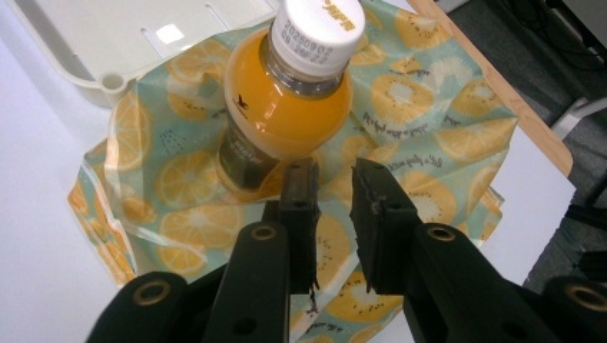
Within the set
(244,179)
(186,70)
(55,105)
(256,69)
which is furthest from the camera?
(55,105)

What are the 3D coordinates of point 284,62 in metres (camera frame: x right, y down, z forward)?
(-0.007, -0.039, 0.112)

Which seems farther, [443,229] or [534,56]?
[534,56]

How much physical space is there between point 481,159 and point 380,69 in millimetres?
103

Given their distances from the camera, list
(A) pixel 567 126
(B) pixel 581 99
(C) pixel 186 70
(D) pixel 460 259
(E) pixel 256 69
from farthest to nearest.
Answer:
(B) pixel 581 99
(A) pixel 567 126
(C) pixel 186 70
(E) pixel 256 69
(D) pixel 460 259

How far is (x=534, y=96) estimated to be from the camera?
1328mm

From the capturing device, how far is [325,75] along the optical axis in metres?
0.11

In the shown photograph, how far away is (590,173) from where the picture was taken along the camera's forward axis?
4.181ft

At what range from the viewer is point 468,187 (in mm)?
200

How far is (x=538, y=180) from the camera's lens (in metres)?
0.34

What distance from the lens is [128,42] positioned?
0.25 meters

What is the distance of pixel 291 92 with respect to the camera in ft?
0.40

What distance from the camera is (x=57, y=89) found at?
22.8cm

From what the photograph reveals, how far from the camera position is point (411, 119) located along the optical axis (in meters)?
0.23

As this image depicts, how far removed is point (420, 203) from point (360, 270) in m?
0.06

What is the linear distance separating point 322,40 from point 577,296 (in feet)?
0.29

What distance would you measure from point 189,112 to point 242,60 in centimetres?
8.4

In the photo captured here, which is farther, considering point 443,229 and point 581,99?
point 581,99

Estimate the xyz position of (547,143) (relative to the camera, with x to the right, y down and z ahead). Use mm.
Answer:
(312, -35, 394)

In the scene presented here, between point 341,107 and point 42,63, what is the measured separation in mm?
237

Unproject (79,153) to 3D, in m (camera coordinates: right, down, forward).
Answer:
(-0.159, -0.012, 0.220)

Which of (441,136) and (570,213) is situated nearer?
(441,136)

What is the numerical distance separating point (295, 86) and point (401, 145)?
0.11 metres
